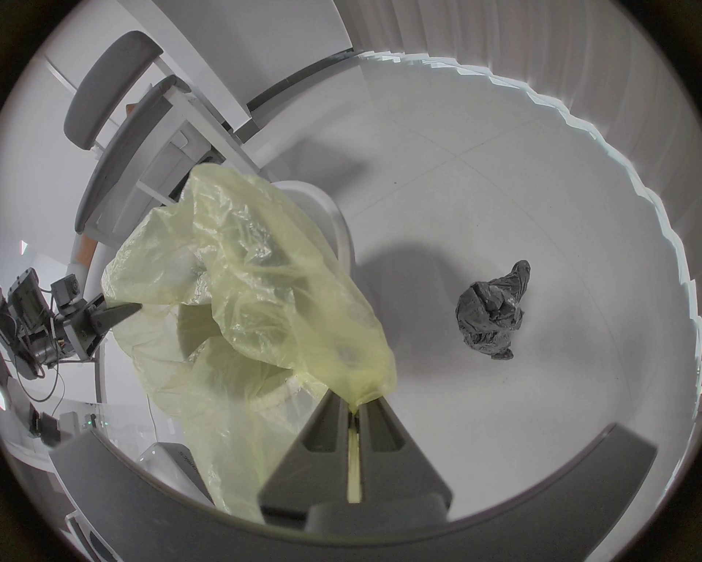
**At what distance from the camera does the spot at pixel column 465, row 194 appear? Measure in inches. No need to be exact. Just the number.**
14

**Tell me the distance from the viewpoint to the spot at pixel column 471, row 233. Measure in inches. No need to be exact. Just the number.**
13

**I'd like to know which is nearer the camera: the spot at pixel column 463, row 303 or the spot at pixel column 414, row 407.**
spot at pixel column 463, row 303

